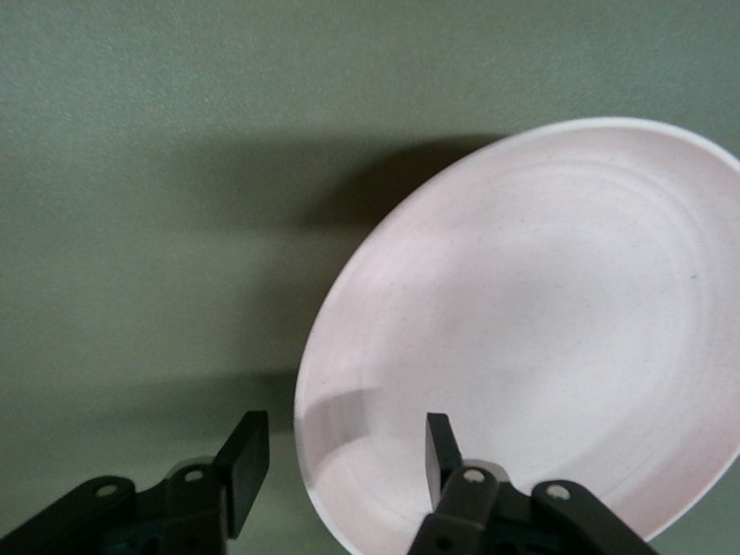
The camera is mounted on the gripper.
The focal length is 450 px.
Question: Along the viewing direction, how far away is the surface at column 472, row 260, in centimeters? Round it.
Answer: 17 centimeters

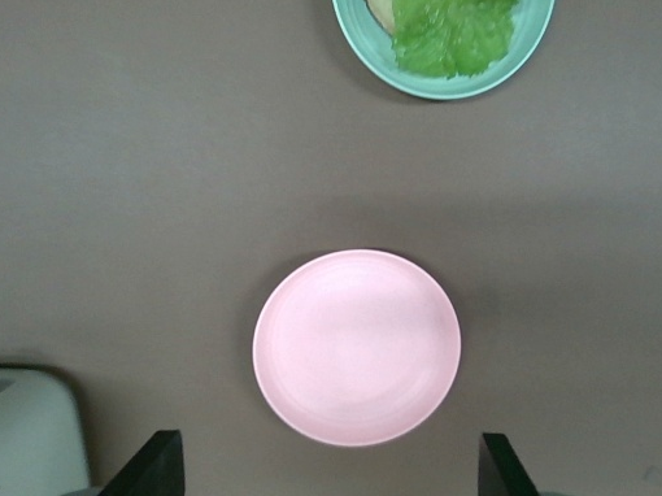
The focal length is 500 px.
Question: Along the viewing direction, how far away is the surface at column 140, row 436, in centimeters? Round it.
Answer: 51 centimeters

